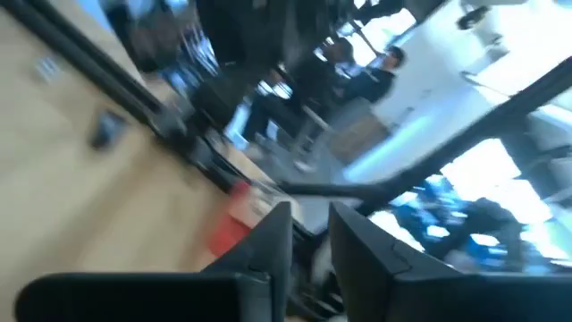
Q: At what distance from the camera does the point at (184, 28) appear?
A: 199 millimeters.
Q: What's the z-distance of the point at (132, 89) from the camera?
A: 543 millimeters.
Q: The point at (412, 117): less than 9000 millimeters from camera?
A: Yes.
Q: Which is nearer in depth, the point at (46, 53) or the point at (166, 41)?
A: The point at (166, 41).
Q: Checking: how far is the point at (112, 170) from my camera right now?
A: 411 millimeters.
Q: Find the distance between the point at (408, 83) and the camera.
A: 4090 millimeters.
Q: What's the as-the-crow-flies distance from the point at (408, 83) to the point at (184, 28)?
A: 4406 millimeters.
